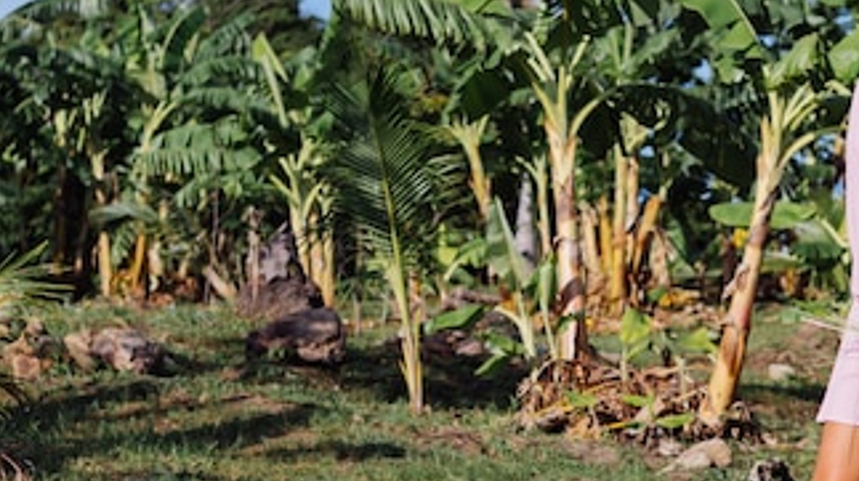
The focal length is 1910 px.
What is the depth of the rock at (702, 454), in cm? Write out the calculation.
Endpoints: (671, 462), (732, 454)
True size ≈ 37.3 cm
Apparent size = √((732 - 671)² + (462 - 454)²) = 62 px
Distance = focal length × true size / apparent size = 1910 × 37.3 / 62 = 1149.1 cm
